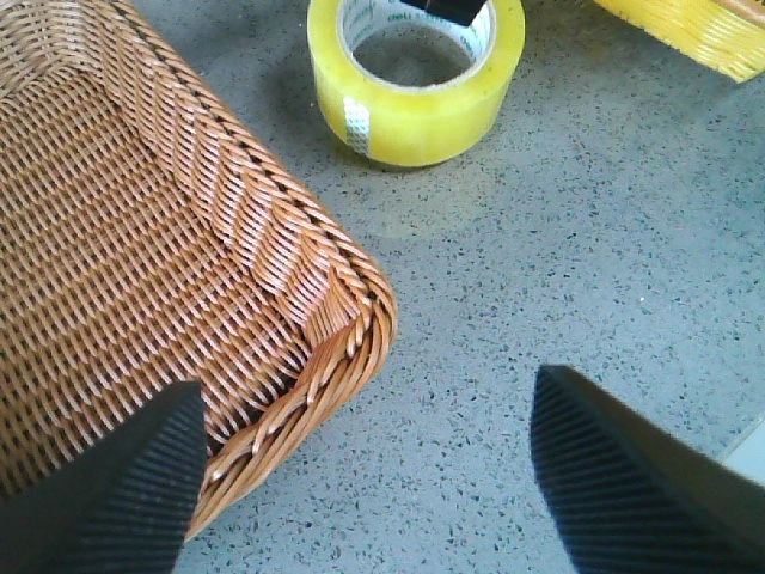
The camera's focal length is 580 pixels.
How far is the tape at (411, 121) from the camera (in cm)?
29.7
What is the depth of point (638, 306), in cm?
29.1
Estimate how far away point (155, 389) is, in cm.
27.4
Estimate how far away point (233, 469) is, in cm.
20.2
